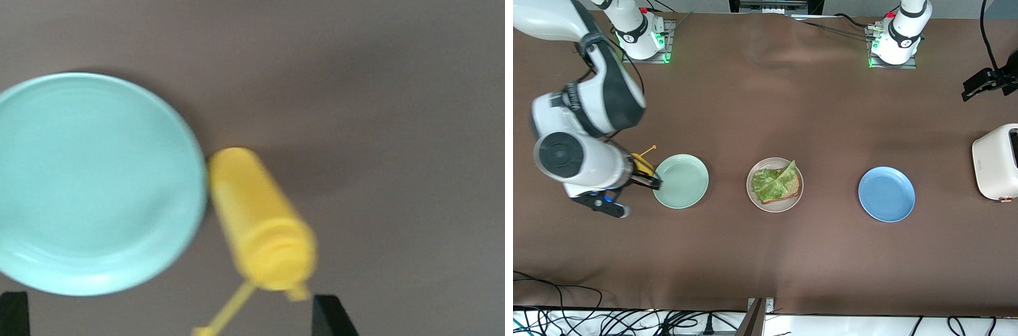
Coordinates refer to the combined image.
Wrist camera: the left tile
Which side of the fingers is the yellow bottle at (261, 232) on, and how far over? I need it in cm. Something like 4.5 cm to the right.
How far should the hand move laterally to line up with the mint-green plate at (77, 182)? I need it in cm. It's 9.8 cm to the left.
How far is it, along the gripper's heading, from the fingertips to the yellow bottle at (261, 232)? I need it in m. That'd be 0.134 m.
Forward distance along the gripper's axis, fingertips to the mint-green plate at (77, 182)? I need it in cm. 24.8 cm along the approach axis.
